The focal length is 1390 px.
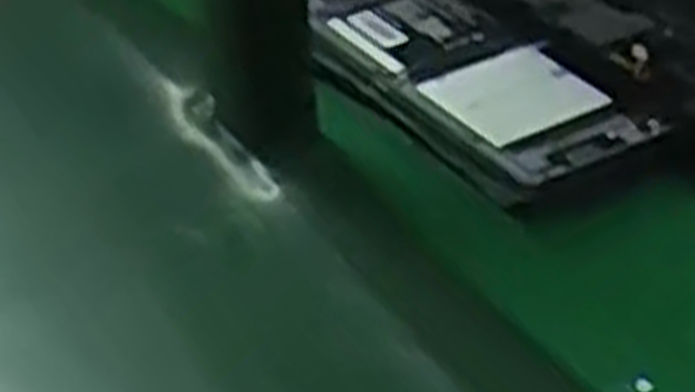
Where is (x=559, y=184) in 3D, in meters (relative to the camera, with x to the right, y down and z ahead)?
(0.097, -0.005, 0.637)

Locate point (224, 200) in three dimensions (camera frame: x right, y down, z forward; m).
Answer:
(-0.059, 0.002, 0.669)

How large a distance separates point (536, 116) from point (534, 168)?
44mm

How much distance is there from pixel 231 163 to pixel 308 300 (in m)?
0.117

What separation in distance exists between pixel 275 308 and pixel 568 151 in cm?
16.1

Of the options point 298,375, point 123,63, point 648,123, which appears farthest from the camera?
point 123,63

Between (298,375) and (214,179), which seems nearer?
(298,375)

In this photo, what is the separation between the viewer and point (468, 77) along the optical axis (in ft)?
2.364

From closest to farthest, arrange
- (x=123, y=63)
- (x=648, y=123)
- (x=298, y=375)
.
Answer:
1. (x=298, y=375)
2. (x=648, y=123)
3. (x=123, y=63)

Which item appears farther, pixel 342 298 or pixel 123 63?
pixel 123 63

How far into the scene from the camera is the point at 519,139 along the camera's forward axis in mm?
670

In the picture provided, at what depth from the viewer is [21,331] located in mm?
617

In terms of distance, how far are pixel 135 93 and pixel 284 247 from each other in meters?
0.180

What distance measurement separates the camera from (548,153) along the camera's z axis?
2.155 feet

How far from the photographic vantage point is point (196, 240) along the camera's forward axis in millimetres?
654

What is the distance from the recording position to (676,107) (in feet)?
2.194

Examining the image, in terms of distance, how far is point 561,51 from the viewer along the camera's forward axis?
74.2 centimetres

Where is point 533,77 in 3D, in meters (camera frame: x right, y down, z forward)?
(0.096, -0.061, 0.719)

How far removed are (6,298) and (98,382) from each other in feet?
0.265

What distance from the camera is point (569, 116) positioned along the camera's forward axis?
2.243 feet

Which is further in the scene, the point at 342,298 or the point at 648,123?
the point at 648,123

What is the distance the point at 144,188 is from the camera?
0.710 m

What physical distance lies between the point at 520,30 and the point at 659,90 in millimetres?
111
